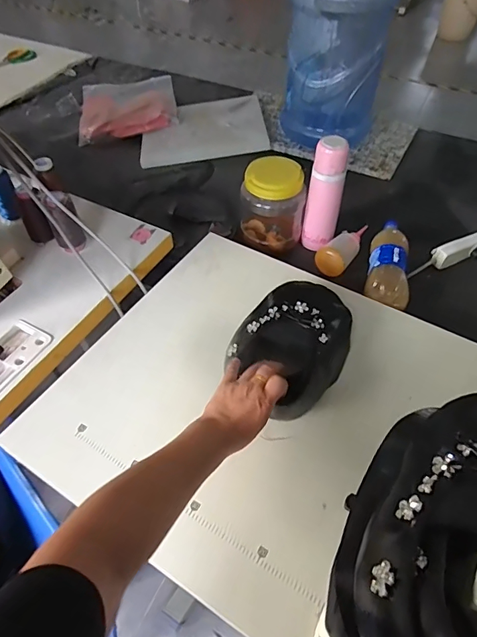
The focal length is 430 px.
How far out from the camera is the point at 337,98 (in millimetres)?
1035

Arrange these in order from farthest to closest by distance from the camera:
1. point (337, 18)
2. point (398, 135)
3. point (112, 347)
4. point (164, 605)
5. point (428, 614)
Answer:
point (398, 135), point (164, 605), point (337, 18), point (112, 347), point (428, 614)

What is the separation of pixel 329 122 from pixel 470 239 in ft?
1.79

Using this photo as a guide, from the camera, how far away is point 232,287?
80.0 centimetres

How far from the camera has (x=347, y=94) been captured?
103.0 cm

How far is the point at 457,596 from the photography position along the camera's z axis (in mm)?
239

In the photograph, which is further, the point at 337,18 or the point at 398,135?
the point at 398,135

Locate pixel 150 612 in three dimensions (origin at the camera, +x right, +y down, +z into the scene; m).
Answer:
(-0.217, 0.725, 1.065)

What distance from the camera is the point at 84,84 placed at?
4.581 feet

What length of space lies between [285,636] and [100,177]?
1004mm

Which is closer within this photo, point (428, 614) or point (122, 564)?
point (428, 614)

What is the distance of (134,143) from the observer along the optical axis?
3.808 ft

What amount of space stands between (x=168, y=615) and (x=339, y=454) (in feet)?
2.44

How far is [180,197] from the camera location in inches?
39.72

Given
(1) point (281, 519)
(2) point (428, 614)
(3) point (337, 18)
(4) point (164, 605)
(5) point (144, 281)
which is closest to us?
(2) point (428, 614)

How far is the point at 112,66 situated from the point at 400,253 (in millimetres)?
1233

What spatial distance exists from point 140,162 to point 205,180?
183 millimetres

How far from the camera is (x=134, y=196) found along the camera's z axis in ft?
3.41

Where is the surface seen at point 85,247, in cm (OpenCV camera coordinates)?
(-29.0, -13.5, 81.8)

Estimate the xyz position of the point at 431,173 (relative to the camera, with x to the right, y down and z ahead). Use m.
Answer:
(0.484, -0.363, 1.081)

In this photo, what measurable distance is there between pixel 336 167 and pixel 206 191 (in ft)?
1.22

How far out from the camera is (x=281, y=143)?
114.9 centimetres

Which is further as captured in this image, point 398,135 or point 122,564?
point 398,135
